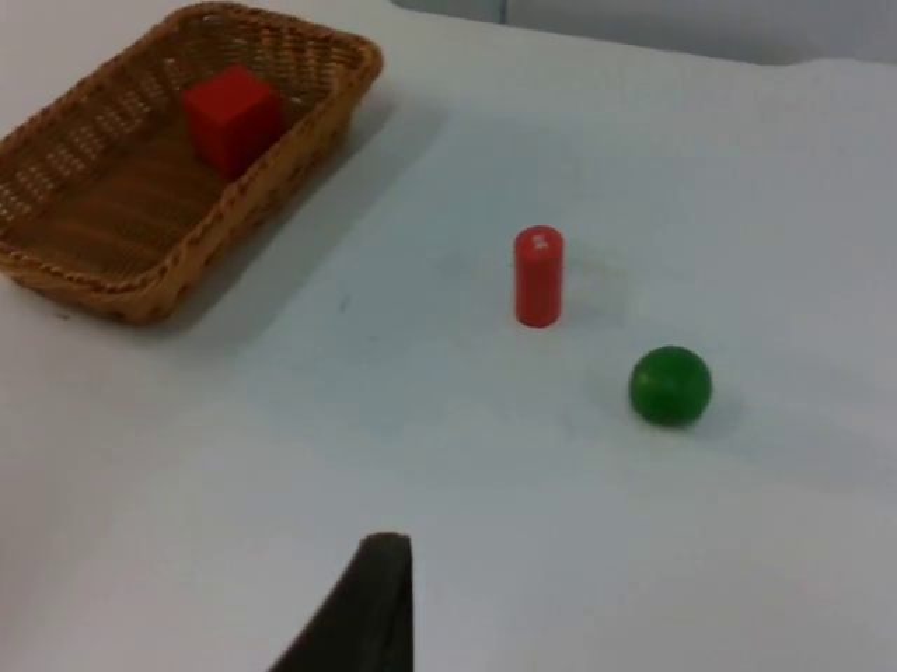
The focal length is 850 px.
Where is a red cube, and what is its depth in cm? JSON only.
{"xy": [234, 112], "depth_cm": 58.5}
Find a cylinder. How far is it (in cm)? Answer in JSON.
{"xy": [540, 244], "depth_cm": 49.0}
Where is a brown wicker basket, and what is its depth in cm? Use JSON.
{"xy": [117, 220], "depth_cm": 60.1}
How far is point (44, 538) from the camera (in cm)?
45.4
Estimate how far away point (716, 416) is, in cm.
47.5
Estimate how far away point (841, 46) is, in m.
0.695
